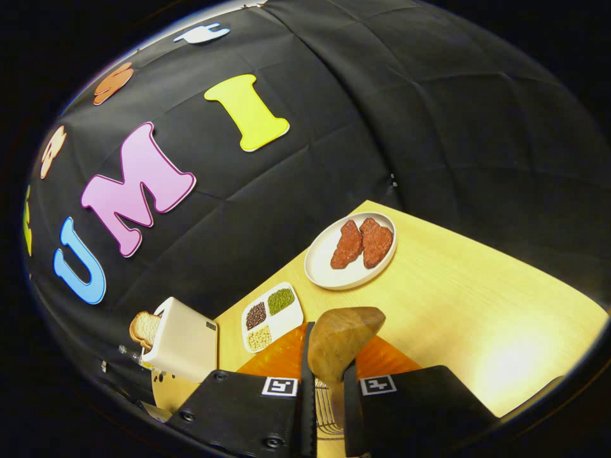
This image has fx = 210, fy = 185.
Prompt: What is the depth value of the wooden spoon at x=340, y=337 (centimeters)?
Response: 7.0 centimeters.

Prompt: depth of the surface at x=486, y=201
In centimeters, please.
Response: 50.0 centimeters.

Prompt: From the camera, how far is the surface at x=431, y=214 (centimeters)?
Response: 75.5 centimeters.

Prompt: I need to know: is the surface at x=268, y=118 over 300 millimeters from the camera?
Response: Yep.

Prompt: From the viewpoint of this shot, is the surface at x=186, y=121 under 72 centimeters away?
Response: Yep.

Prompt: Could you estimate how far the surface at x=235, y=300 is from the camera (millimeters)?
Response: 638 millimeters.

